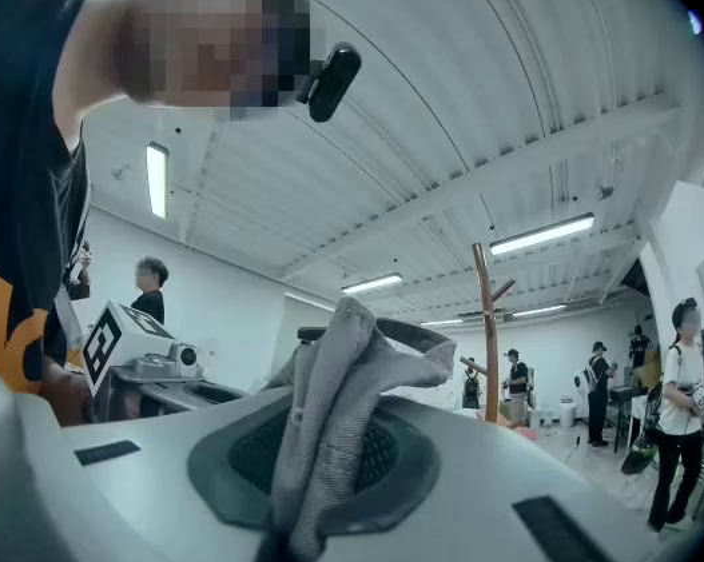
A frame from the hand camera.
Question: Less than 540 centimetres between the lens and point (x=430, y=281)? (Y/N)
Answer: Y

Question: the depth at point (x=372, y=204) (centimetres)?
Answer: Estimated at 214.4 centimetres.

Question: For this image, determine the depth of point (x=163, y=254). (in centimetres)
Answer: It's roughly 242.9 centimetres from the lens.

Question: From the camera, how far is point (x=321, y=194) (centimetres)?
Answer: Depth: 204.3 centimetres.

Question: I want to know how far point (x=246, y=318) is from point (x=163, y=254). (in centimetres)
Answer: Estimated: 182.2 centimetres.

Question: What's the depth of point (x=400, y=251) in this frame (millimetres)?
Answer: Somewhere near 2936 millimetres.

